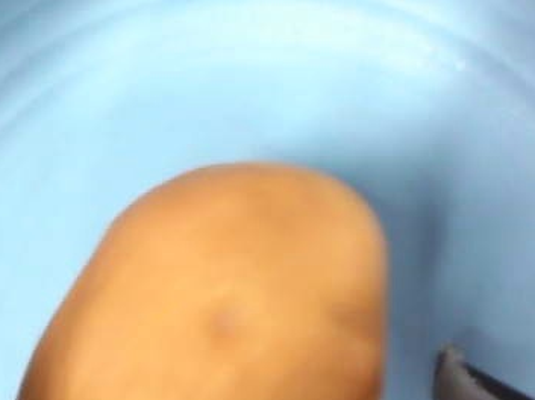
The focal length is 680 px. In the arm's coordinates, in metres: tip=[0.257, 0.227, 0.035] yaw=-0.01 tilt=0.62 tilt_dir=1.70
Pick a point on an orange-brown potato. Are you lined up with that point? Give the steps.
Orange-brown potato: pixel (217, 317)
Going straight down, the gripper lands at: (198, 370)
Offset right in the picture ≈ 0.006 m
Offset up in the picture ≈ 0.006 m
Picture right, in the arm's axes = (cos(yaw), sin(yaw)) = (cos(-0.01), sin(-0.01)) = (1.000, -0.010)
Picture up, in the arm's axes = (-sin(yaw), cos(yaw)) = (0.010, 1.000)
Move = offset right × picture right + offset up × picture up = 0.006 × (1.000, -0.010) + 0.006 × (0.010, 1.000) = (0.006, 0.006) m
Goal = tip + move = (0.257, 0.227) + (0.006, 0.006) = (0.263, 0.233) m
Length of the move = √(0.006² + 0.006²) = 0.008 m
Lined up (within 0.02 m)? 0.008 < 0.02, so yes
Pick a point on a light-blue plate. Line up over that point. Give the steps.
Light-blue plate: pixel (158, 46)
Going straight down, the gripper lands at: (198, 370)
Offset right in the picture ≈ -0.012 m
Offset up in the picture ≈ 0.077 m
Picture right, in the arm's axes = (cos(yaw), sin(yaw)) = (cos(-0.01), sin(-0.01)) = (1.000, -0.010)
Picture up, in the arm's axes = (-sin(yaw), cos(yaw)) = (0.010, 1.000)
Move = offset right × picture right + offset up × picture up = -0.012 × (1.000, -0.010) + 0.077 × (0.010, 1.000) = (-0.011, 0.077) m
Goal = tip + move = (0.257, 0.227) + (-0.011, 0.077) = (0.246, 0.304) m
Length of the move = √((-0.011)² + 0.077²) = 0.078 m
Lined up already (within 0.02 m)? 0.078 ≥ 0.02, so no
